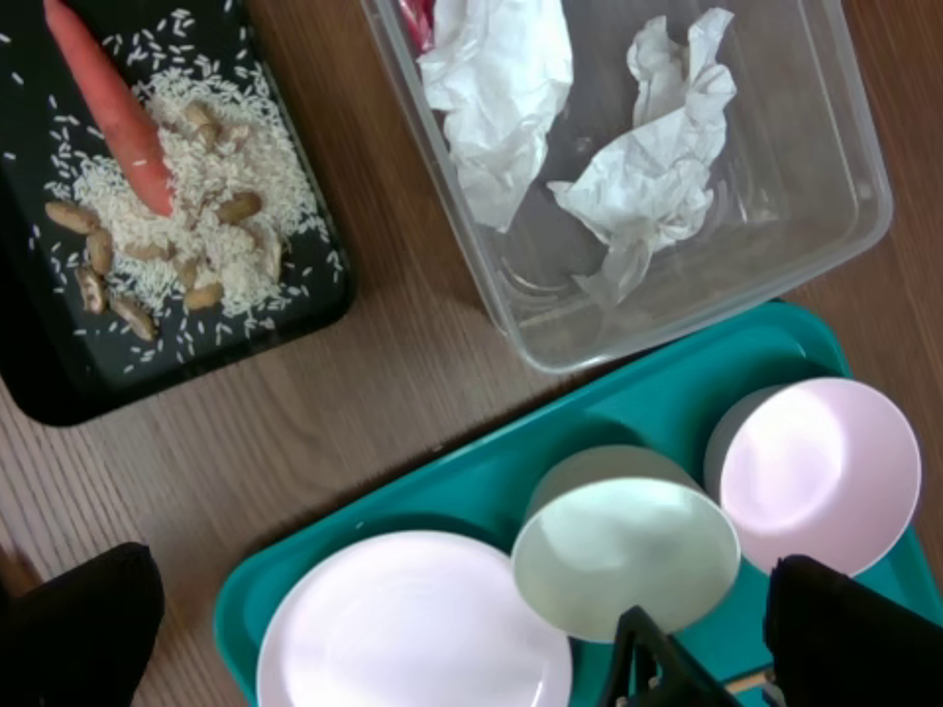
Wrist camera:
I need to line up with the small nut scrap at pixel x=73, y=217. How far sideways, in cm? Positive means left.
21.3

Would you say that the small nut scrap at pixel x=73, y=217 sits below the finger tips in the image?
no

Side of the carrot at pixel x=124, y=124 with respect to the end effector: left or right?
left

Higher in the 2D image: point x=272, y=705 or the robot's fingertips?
the robot's fingertips

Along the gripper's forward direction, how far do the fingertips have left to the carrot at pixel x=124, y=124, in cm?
26.9

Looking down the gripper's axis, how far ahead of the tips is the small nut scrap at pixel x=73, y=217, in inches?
10.6

